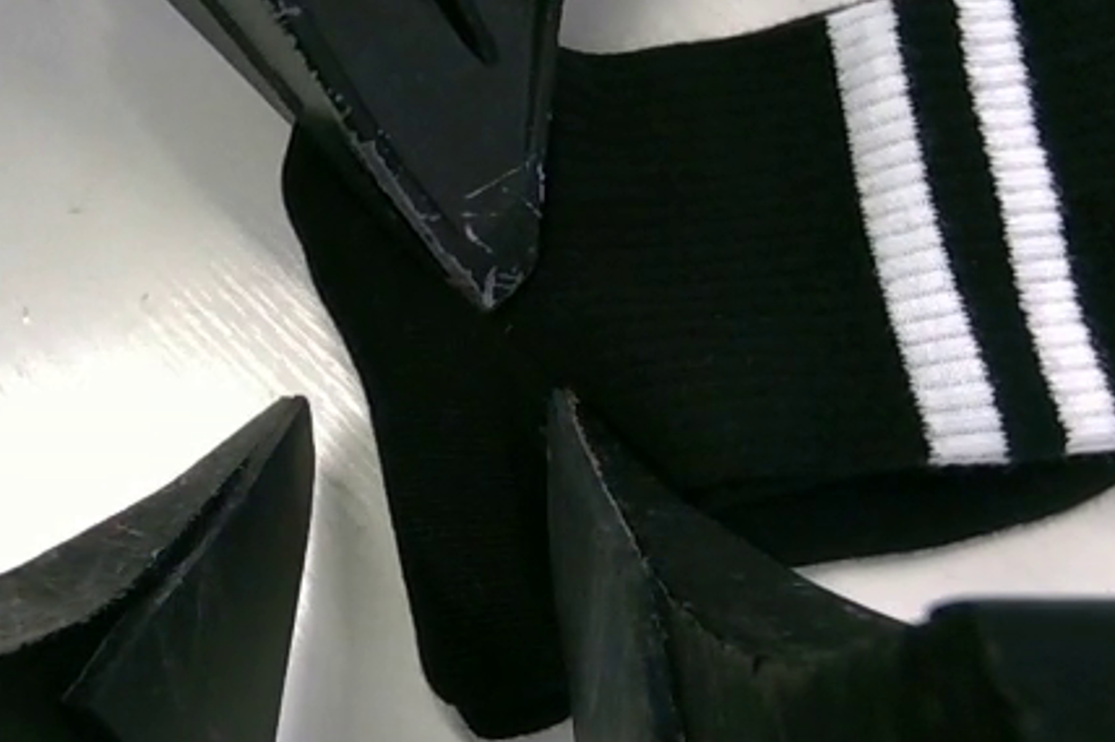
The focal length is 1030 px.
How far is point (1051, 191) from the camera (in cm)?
15.5
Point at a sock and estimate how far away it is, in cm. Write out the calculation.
Pixel: (894, 269)
Edge pixels: (738, 40), (896, 548)
Apparent span = sqrt((896 - 738)^2 + (548 - 40)^2) = 532 px
Real span ≈ 8.4 cm
Distance = focal length * real span / apparent span = 1030 * 8.4 / 532 = 16.3 cm
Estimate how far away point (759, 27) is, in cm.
18.0
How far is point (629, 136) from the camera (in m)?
0.167
